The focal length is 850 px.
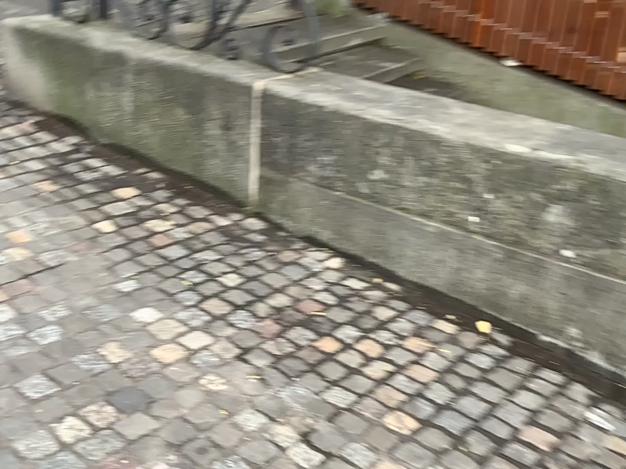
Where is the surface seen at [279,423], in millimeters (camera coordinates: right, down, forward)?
(-93, 526, 2324)

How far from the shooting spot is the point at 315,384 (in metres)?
2.53

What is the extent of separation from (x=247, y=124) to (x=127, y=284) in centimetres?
88

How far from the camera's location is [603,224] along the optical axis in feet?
8.87

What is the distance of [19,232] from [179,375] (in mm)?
1070

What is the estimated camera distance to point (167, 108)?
368 centimetres

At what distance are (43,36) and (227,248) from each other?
5.32ft

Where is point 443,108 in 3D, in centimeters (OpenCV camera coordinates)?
(48, -46, 315)

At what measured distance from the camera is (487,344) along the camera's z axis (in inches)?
115

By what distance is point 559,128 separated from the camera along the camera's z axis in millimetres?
3002

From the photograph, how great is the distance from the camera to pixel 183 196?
3631 mm

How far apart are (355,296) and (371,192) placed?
401 mm

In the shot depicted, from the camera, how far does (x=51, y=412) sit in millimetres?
2223

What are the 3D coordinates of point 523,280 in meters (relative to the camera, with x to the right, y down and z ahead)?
(0.72, 0.16, 2.91)

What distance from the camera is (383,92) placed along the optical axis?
332cm

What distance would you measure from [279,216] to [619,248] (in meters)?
1.36

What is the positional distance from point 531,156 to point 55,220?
1.79 meters

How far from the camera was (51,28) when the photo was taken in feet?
13.5
